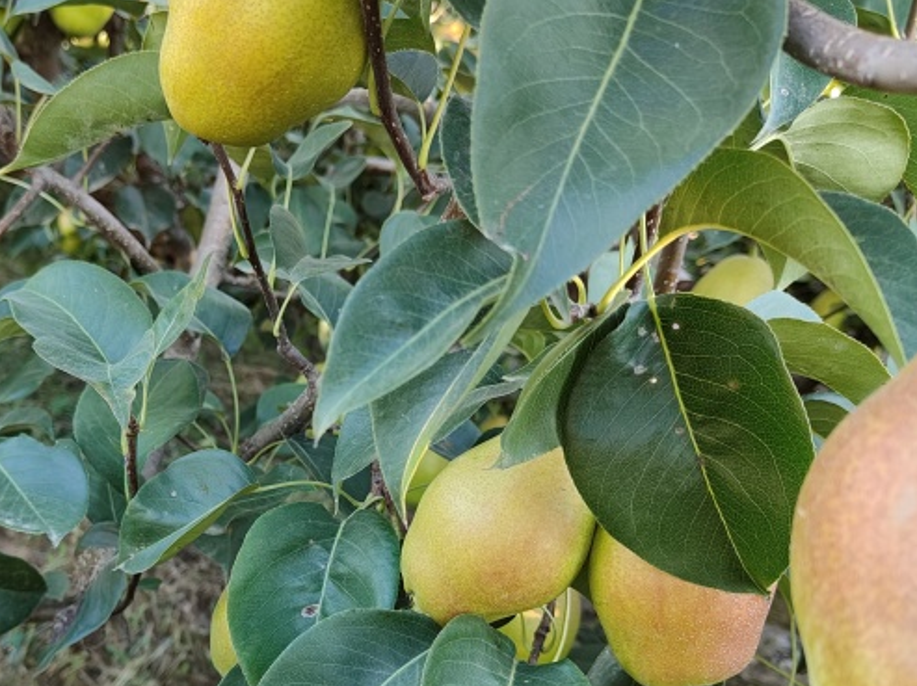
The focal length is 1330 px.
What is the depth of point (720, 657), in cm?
46.8
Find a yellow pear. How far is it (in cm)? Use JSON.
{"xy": [495, 536], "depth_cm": 45.0}
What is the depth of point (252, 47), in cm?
42.0
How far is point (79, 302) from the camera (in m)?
0.63
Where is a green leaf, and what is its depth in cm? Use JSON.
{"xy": [689, 441], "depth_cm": 41.4}
